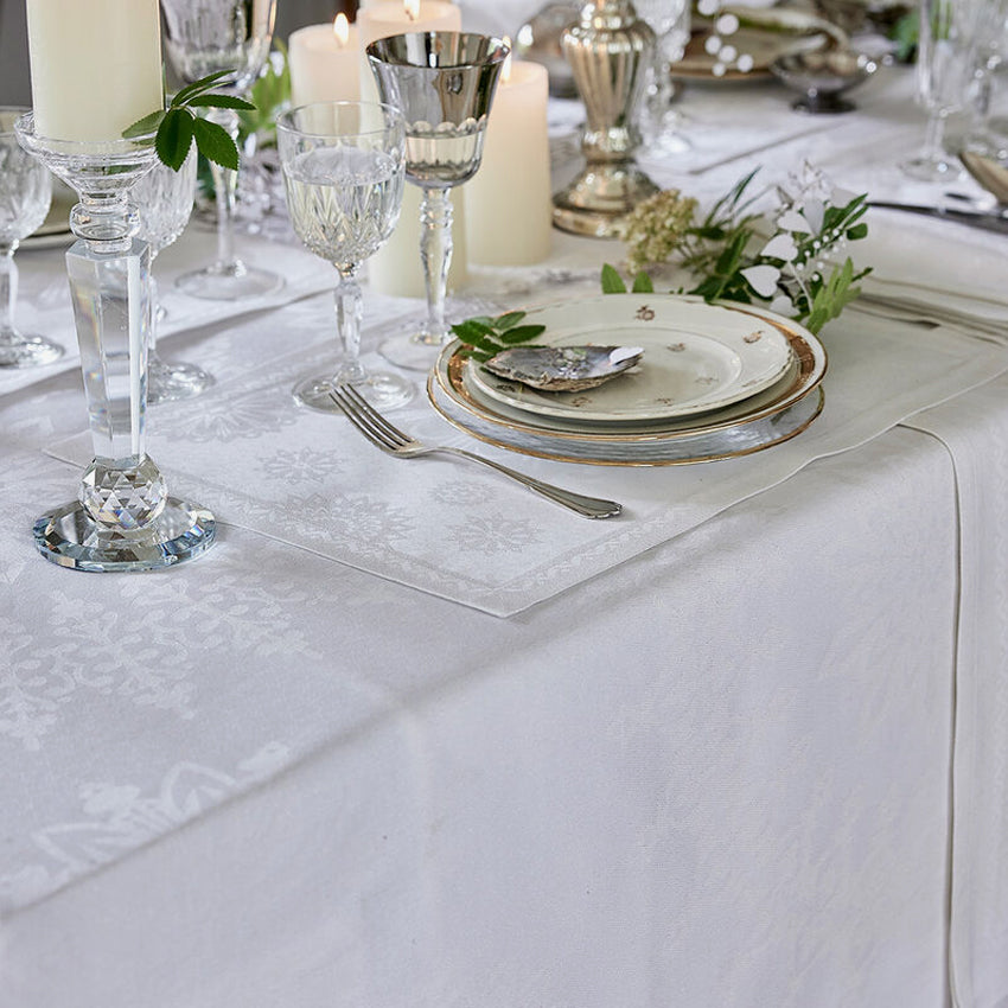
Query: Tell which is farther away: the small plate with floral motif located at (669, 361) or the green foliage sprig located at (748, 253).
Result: green foliage sprig
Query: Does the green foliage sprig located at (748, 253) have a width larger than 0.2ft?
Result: yes
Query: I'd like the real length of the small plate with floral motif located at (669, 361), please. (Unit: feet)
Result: 0.7
